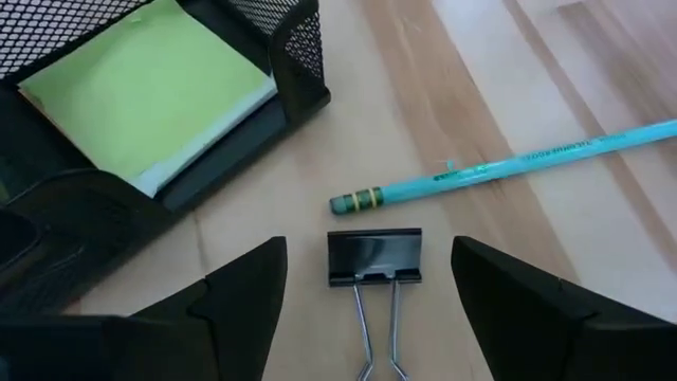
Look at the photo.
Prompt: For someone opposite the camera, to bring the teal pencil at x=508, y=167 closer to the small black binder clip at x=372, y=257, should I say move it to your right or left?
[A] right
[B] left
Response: A

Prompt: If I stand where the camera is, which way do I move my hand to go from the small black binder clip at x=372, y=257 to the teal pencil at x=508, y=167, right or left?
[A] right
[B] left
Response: A

